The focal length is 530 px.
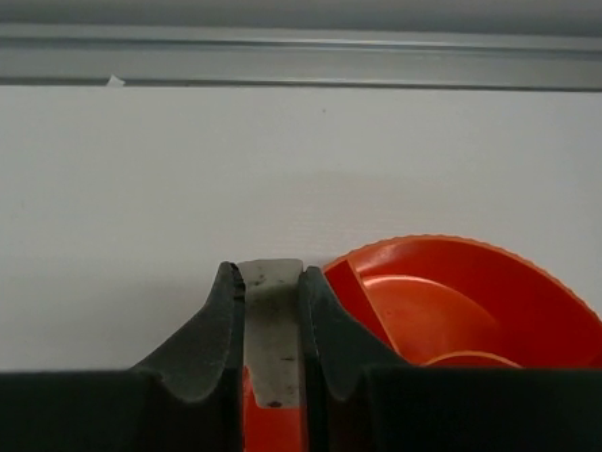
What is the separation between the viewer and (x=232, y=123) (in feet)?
1.015

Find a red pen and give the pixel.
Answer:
(271, 443)

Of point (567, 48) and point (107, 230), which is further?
point (567, 48)

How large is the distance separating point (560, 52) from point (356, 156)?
0.573 feet

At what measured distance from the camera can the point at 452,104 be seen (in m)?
0.325

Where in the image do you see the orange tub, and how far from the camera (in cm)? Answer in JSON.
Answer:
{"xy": [451, 301], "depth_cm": 22.8}

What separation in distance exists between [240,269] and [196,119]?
19.0 cm

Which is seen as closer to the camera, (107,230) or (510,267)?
(510,267)

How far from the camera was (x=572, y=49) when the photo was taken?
36.4cm

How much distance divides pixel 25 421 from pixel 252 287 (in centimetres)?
9.7

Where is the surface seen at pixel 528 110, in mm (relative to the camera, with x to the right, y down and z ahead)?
(140, -71, 328)

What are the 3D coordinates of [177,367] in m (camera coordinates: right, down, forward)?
(-0.018, 0.021, 0.080)

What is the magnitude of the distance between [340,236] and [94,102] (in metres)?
0.164

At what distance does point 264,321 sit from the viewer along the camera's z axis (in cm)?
13.1

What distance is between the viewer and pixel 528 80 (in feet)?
1.153

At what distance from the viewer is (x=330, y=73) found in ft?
1.118

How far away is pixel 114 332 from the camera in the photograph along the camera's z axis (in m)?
0.274

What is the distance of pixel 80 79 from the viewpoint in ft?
1.050

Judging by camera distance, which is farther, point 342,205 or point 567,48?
point 567,48
